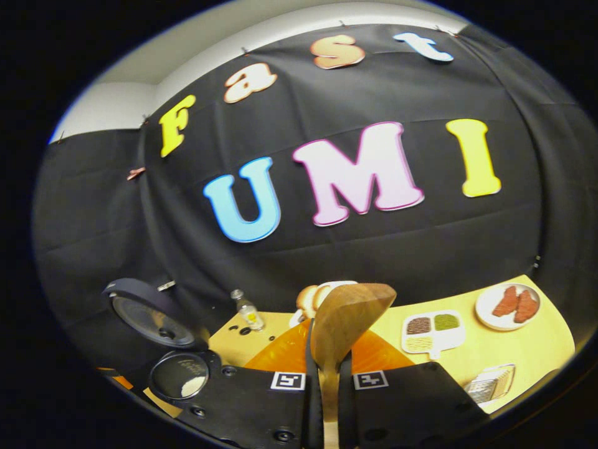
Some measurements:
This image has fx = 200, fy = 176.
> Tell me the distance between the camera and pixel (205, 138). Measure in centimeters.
Somewhere near 74.2 cm.
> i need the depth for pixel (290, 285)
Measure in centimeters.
71.9 cm from the camera.
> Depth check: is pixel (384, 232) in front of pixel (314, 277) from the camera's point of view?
yes
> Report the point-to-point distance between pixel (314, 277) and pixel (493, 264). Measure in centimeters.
Around 71.8 cm.
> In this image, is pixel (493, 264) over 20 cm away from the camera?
yes
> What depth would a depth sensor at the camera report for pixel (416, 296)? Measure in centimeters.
It's 59.4 cm away.
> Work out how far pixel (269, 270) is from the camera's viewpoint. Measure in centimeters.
72.9 cm from the camera.
